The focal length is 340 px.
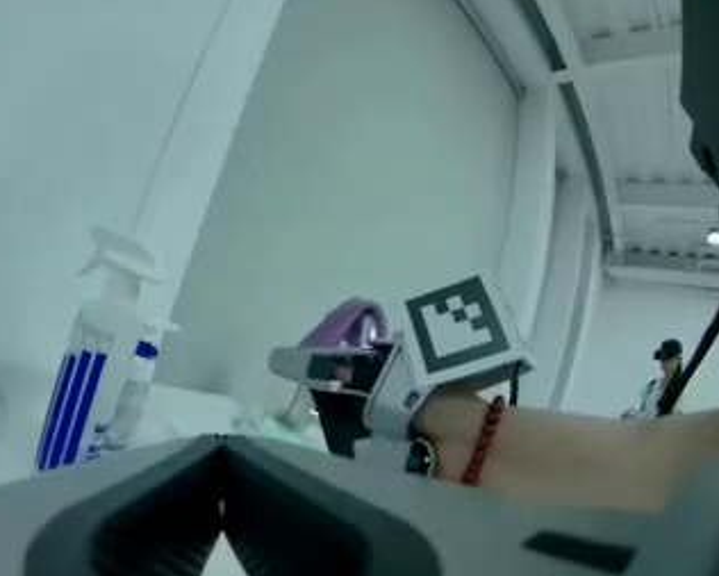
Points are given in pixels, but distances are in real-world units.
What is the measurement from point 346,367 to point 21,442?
1.121 feet

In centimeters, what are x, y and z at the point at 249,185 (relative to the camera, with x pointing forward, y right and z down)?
(70.2, -22.8, -22.5)

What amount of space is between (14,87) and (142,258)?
31.5 cm

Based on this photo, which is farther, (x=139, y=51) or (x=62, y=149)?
(x=139, y=51)

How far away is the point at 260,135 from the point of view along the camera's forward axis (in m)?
0.704

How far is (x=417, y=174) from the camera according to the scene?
1170 millimetres

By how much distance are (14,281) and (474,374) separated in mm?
483

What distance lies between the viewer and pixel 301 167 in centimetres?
80.2

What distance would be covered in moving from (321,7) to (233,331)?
88.6 cm

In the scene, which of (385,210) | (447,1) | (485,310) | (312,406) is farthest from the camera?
(447,1)

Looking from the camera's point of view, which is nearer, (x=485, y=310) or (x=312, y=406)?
(x=485, y=310)

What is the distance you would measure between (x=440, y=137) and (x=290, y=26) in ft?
2.308

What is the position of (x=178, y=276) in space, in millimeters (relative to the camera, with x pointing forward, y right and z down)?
(454, -259, -15)

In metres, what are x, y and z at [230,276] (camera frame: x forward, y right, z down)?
(0.702, -0.270, -0.023)

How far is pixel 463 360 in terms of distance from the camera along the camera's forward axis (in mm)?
220

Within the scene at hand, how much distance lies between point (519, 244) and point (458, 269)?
1.652ft

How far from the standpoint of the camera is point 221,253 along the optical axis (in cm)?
67.7

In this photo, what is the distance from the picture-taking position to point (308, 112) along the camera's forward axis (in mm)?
797

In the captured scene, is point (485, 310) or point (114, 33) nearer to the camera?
point (485, 310)

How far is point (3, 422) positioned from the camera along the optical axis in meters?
0.224

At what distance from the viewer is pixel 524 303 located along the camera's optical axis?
169.1cm

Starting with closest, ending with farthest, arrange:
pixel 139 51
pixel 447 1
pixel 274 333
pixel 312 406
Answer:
pixel 139 51, pixel 312 406, pixel 274 333, pixel 447 1

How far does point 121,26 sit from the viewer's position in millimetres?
323
